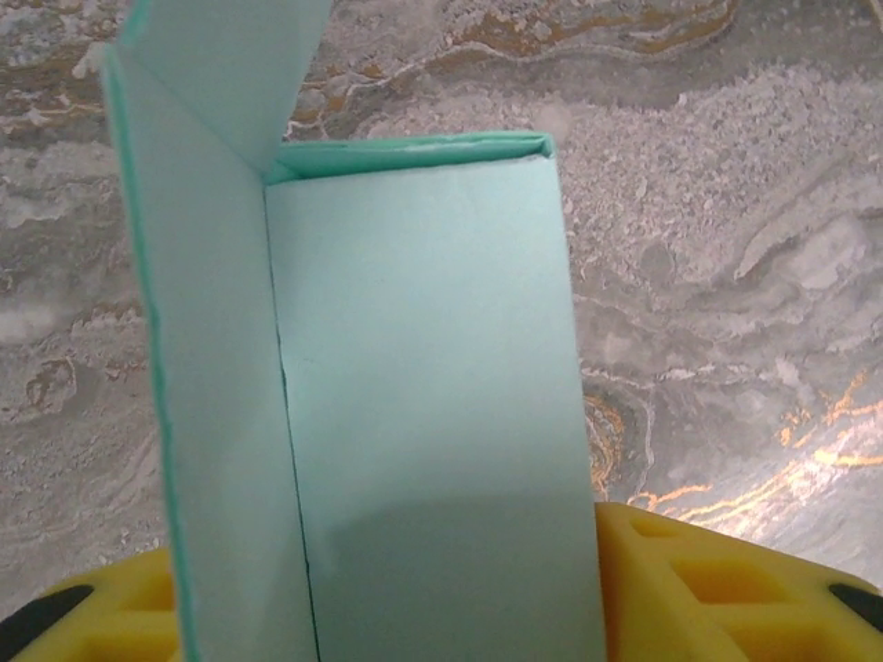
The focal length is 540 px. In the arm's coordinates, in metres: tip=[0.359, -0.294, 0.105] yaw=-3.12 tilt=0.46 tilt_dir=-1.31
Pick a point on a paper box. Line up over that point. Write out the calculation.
Paper box: at (369, 399)
Spot straight below the gripper: (455, 535)
Error right in the image ≈ -0.008 m
Error up in the image ≈ 0.026 m
Image right, in the arm's axes = (cos(yaw), sin(yaw)) = (cos(-3.12), sin(-3.12)) = (-1.000, -0.022)
Image up, in the arm's axes = (-sin(yaw), cos(yaw)) = (0.022, -1.000)
Move = error right · image right + error up · image up = -0.008 · (-1.000, -0.022) + 0.026 · (0.022, -1.000) = (0.009, -0.026) m
Target = tip + move = (0.359, -0.294) + (0.009, -0.026) = (0.368, -0.320) m
Distance to move = √(0.009² + (-0.026)²) = 0.028 m
Lined up already (within 0.02 m)? 0.028 ≥ 0.02, so no
